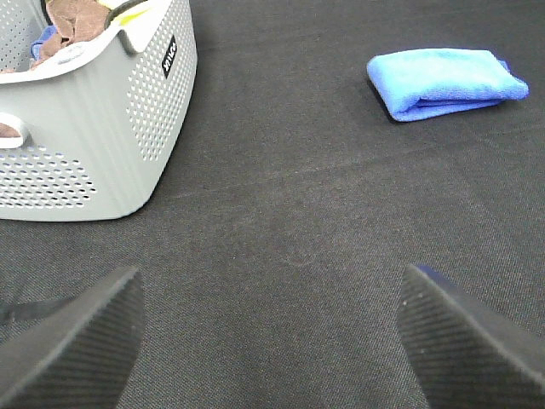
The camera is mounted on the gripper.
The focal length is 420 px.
### How far do you reckon the surface at x=324, y=358 is from the surface at x=416, y=100? Measure in cm. A rough figure will do.
About 31 cm apart.

### Estimate how far from the lens the surface at x=42, y=201 is. Measure in cm. A rough figure will do.
I'd say 41 cm.

### I need to know if the surface at x=266, y=110 is closer than 26 cm to the camera. Answer yes or no.
no

### What distance separates the surface at x=416, y=100 from the camera? Measure in cm. A rough figure will do.
The surface at x=416, y=100 sits about 49 cm away.

